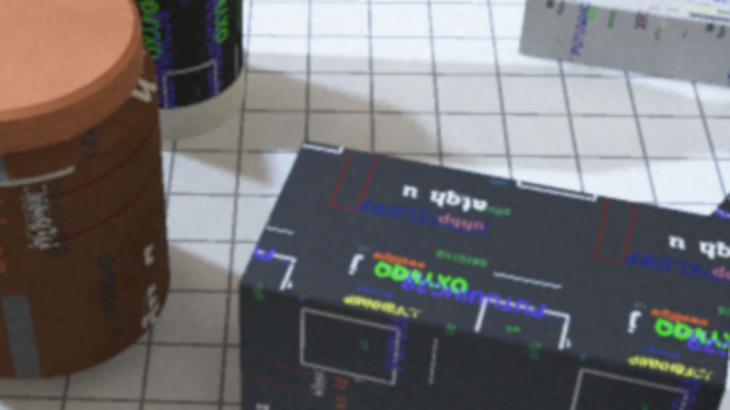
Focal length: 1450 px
Which one's further back, the jar at x=20, y=163 or pixel x=702, y=131?
I think pixel x=702, y=131.
Which one's further back, pixel x=545, y=165 or pixel x=213, y=401?
I think pixel x=545, y=165.
What's the depth to pixel x=525, y=382?
378 mm.
Estimate how far the jar at x=20, y=163 lies from pixel x=131, y=56 in the physical scene.
Roughly 44 mm.
Say the depth of pixel x=131, y=56.
404 mm from the camera.
How far is pixel x=545, y=165 away from pixel x=525, y=382?
roughly 176 mm
how far away is pixel x=702, y=131 from pixel x=213, y=401
Estimated: 223 mm.
